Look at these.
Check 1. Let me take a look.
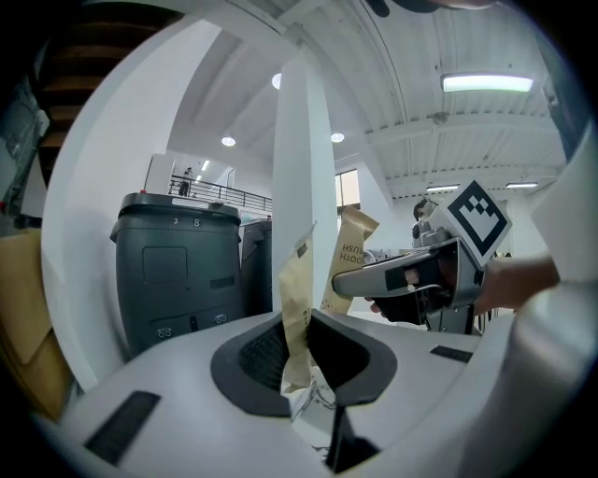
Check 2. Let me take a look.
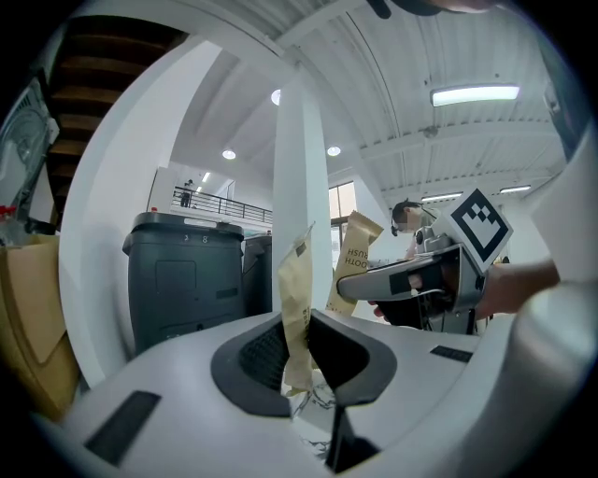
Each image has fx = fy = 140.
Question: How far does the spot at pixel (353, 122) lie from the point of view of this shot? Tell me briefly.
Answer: Roughly 1474 millimetres.

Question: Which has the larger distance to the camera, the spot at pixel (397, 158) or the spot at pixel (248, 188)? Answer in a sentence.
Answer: The spot at pixel (248, 188) is further away.

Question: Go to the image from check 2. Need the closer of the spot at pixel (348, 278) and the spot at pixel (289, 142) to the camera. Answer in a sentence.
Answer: I'd say the spot at pixel (348, 278).

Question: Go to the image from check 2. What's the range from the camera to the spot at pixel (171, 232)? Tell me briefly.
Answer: About 433 millimetres from the camera.

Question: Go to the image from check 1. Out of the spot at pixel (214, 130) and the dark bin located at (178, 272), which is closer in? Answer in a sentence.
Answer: The dark bin located at (178, 272) is closer to the camera.

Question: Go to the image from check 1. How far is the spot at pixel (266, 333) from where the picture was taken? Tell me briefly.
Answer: About 74 millimetres from the camera.

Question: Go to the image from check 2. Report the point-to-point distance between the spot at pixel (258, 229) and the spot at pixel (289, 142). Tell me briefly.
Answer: Best guess: 5957 millimetres.

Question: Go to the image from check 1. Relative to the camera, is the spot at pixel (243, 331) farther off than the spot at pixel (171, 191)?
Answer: No.

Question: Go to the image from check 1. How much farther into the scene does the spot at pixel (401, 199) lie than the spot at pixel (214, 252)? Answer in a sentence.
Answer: The spot at pixel (401, 199) is 3554 millimetres farther back.

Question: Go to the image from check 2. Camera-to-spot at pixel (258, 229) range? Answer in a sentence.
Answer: The depth is 6383 millimetres.

